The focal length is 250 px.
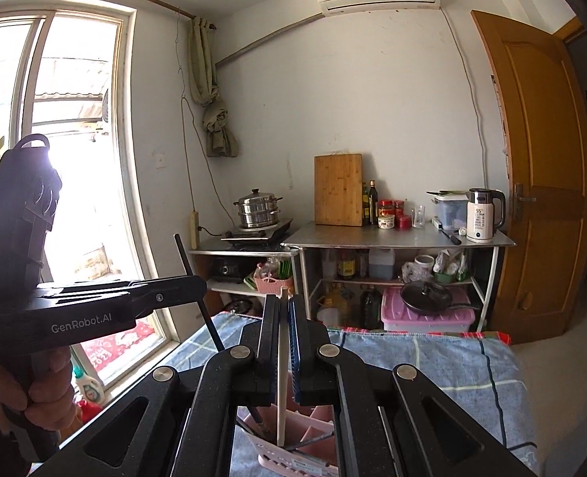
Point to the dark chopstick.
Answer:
(211, 327)

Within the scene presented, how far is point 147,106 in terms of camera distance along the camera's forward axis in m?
1.122

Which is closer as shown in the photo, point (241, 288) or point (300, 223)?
point (241, 288)

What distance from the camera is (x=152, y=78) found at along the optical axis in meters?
1.106

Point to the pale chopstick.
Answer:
(282,397)

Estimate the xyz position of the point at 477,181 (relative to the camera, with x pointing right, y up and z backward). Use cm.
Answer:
(115.2, 35.3, -120.4)

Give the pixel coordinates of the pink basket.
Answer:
(299,458)

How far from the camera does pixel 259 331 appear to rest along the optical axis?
0.323 ft

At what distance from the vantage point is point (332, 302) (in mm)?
1513

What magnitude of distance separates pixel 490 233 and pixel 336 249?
0.920m

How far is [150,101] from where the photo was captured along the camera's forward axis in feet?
3.715

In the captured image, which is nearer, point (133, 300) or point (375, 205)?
point (133, 300)

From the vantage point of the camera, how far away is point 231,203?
6.144ft

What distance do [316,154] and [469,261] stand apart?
1.204 m

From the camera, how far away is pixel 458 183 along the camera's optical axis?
4.134ft

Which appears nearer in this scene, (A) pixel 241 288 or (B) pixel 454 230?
(B) pixel 454 230

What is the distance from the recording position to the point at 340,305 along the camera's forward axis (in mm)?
1556

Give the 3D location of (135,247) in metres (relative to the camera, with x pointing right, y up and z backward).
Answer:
(-0.906, -0.052, -1.223)

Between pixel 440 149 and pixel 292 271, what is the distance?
1156 millimetres

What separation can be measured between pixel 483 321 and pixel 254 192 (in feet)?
5.003
